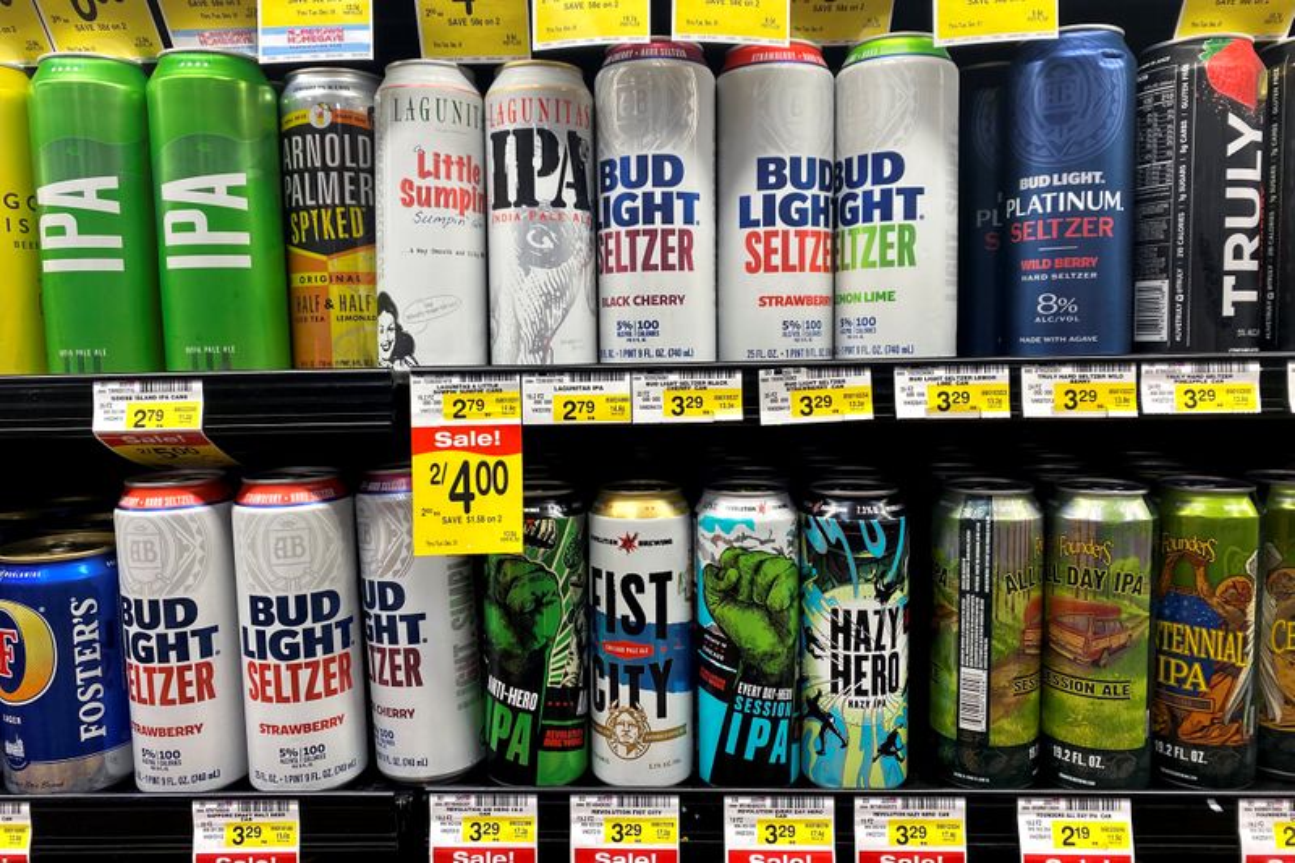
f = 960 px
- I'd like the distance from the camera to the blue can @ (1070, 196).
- 0.585 metres
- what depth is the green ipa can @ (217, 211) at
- 0.600 metres
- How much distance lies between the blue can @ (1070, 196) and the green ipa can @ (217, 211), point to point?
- 0.526 metres
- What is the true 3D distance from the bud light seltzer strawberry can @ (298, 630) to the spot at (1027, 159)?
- 0.536 metres
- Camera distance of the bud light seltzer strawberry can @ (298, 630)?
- 0.594 metres
